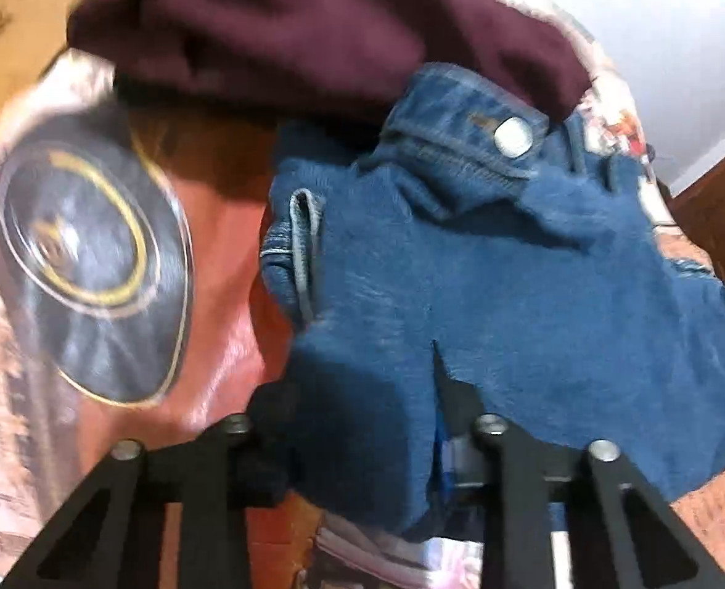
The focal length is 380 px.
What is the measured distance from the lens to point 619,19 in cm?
91.6

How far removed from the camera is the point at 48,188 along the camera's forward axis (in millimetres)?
138

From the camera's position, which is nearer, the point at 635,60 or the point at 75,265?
the point at 75,265

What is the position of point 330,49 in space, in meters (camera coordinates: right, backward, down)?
(-0.013, -0.132, -0.099)

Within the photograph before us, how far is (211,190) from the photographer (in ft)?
0.62

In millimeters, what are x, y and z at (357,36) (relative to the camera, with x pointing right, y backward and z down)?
(-2, -133, -107)

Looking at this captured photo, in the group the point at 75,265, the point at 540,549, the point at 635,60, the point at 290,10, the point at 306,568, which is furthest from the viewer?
the point at 635,60

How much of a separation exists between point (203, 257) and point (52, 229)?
8.4 centimetres

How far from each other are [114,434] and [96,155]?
0.14 metres

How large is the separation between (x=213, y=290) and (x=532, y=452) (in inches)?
6.31

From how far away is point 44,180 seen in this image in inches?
5.40

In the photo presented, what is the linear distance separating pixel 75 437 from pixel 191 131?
0.17 metres

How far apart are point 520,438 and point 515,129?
0.12 m

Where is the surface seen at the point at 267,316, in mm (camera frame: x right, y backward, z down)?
(-49, -192, 12)

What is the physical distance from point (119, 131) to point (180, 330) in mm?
118

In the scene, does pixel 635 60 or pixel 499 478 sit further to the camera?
pixel 635 60

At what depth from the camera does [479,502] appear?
70 millimetres

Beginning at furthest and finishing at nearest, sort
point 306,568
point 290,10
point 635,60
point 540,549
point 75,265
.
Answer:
point 635,60 > point 306,568 > point 75,265 > point 290,10 > point 540,549

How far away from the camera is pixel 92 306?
0.477 feet

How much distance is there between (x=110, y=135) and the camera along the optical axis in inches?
6.44

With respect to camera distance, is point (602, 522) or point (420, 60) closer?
point (602, 522)

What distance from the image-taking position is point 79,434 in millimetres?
127

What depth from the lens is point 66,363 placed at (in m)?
0.13
